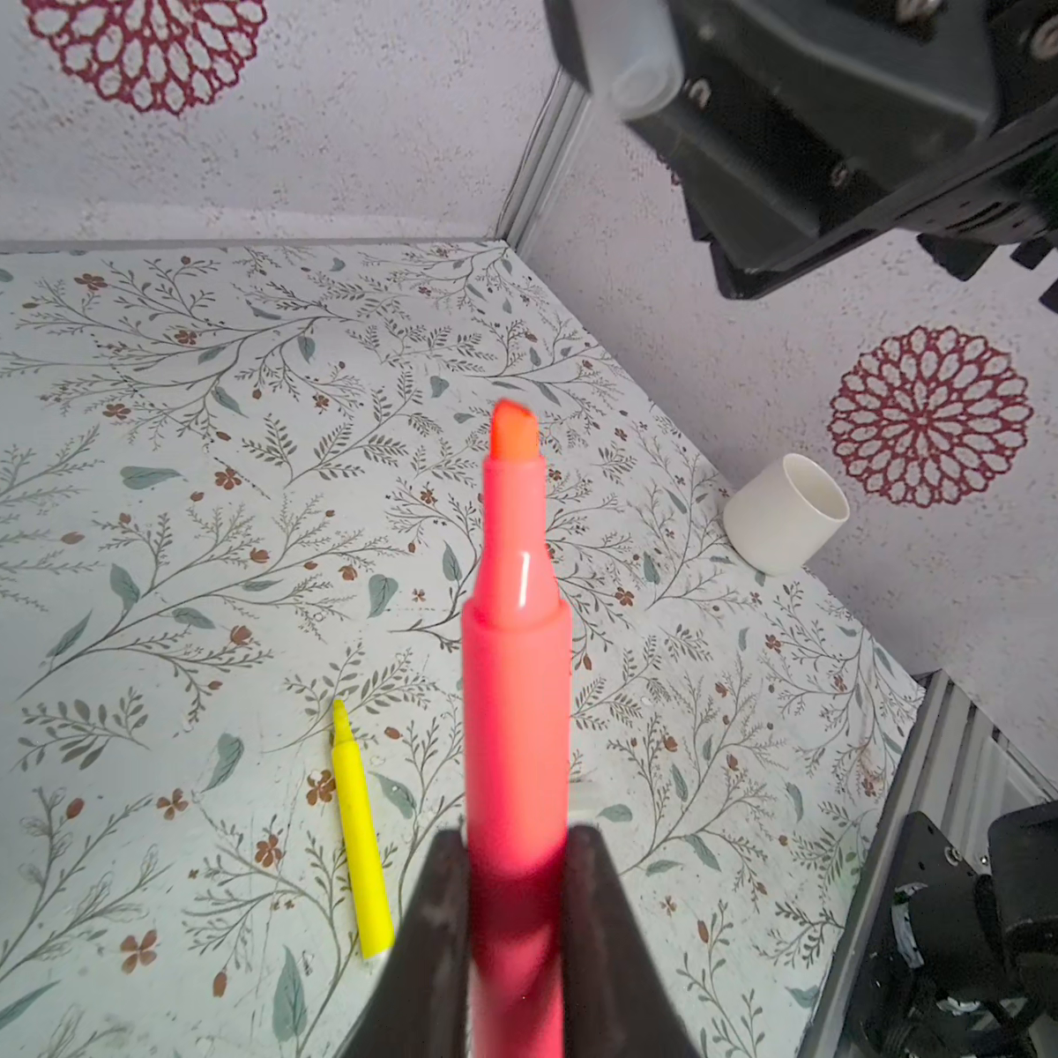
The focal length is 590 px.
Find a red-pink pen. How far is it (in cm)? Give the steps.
Pixel: (516, 619)
Opposite edges: (465, 729), (569, 729)
Apparent size = 569 - 465 = 104 px
True size ~ 1.4 cm
Distance = focal length * true size / apparent size = 590 * 1.4 / 104 = 7.9 cm
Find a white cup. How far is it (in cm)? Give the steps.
Pixel: (786, 512)
Opposite edges: (740, 554), (829, 474)
Apparent size = sqrt((829 - 740)**2 + (554 - 474)**2) = 120 px
True size ~ 11.7 cm
Distance = focal length * true size / apparent size = 590 * 11.7 / 120 = 57.5 cm
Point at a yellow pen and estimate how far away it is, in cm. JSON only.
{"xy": [375, 923], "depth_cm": 28.0}
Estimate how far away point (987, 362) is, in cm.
55.1
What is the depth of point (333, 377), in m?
0.50
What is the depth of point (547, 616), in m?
0.08
